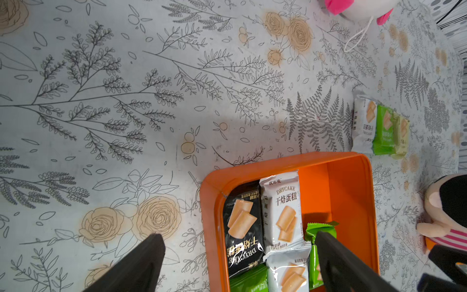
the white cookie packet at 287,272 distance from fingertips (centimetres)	11.2
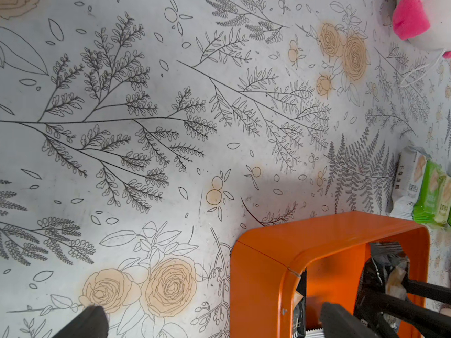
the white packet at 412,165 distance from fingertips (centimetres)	31.1
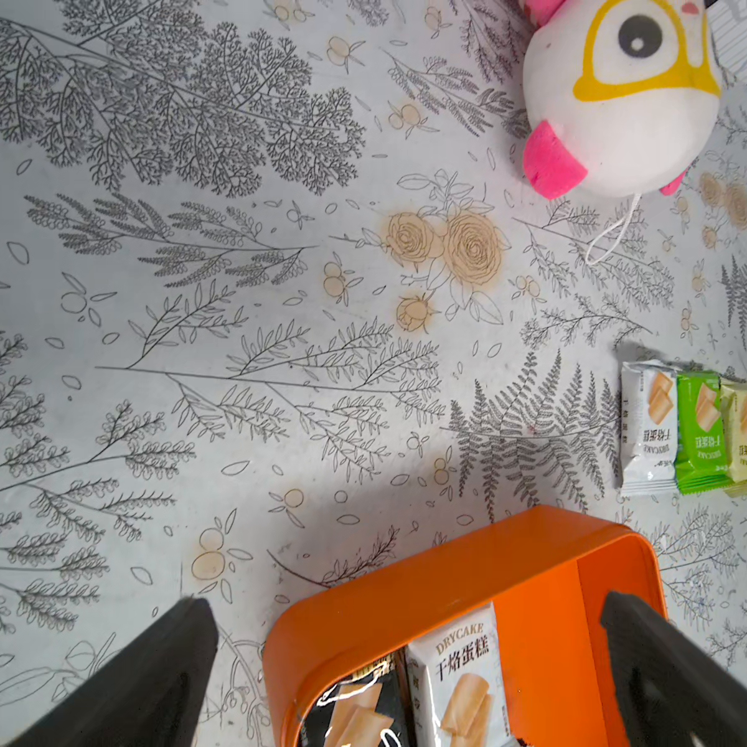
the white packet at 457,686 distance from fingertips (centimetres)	12.0
